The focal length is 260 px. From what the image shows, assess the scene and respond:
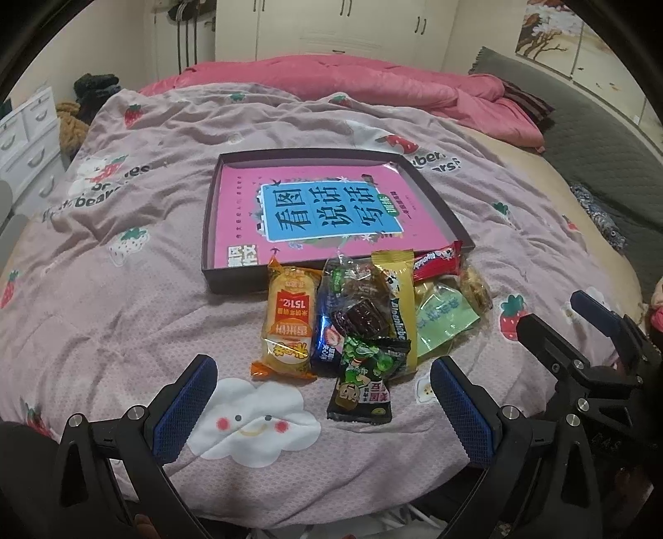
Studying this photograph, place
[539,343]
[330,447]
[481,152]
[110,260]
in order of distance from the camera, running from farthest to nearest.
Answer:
[481,152], [110,260], [330,447], [539,343]

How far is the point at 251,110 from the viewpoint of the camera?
44.1 cm

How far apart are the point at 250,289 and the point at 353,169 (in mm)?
271

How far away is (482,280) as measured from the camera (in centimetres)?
24.4

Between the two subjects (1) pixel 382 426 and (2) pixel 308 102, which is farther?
(2) pixel 308 102

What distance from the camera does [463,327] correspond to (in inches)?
8.37

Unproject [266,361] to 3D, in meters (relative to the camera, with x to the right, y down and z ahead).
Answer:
(-0.044, 0.056, 0.176)

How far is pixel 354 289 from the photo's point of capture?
0.20 meters

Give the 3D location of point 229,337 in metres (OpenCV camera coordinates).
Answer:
(-0.080, 0.044, 0.198)

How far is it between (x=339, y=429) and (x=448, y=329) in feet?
0.42

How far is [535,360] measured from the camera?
20.7 centimetres

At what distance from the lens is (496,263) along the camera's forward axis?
0.939 ft

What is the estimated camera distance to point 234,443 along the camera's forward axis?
0.502 feet

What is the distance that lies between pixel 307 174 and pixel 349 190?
0.07 m

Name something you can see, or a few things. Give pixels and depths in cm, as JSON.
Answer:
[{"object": "shallow dark cardboard tray", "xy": [232, 284], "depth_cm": 21.7}, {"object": "black-and-green foil snack packet", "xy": [365, 379], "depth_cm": 17.4}]

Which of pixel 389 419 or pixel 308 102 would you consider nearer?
pixel 389 419

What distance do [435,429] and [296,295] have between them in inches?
6.43

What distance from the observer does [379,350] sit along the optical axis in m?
0.18
